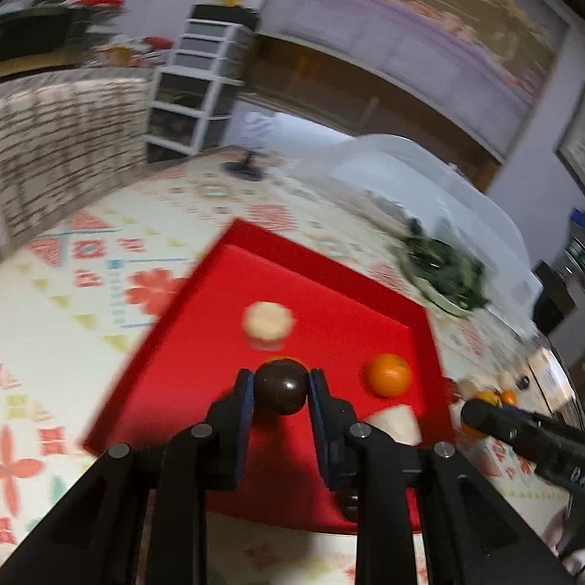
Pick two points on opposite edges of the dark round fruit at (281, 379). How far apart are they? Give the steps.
Actual size ≈ 2.5 cm
Endpoints: (281, 358), (281, 415)
Apparent size = 415 - 358 = 57 px
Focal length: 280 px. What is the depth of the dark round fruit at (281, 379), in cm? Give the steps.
Depth = focal length · actual size / apparent size = 280 · 2.5 / 57 = 12.3 cm
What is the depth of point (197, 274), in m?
0.205
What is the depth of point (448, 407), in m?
0.190
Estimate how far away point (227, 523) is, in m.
0.114
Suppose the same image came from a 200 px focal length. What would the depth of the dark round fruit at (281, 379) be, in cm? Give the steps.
Depth = focal length · actual size / apparent size = 200 · 2.5 / 57 = 8.8 cm
